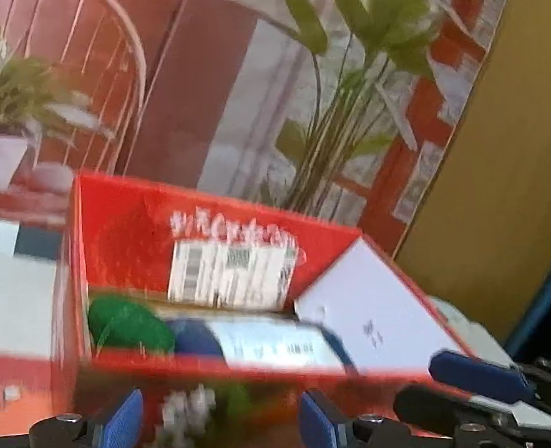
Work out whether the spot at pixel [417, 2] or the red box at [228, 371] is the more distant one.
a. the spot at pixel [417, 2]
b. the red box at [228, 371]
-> a
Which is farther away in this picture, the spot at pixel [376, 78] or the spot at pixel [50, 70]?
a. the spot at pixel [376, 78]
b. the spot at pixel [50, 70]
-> a
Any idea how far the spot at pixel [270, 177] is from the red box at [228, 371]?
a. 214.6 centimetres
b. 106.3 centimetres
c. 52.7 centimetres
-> c
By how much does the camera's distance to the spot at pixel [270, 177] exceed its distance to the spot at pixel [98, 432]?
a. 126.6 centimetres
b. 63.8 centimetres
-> b
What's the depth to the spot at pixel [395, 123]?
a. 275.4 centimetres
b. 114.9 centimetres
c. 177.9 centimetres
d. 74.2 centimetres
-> d
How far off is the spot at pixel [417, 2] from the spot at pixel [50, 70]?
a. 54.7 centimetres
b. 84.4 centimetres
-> a
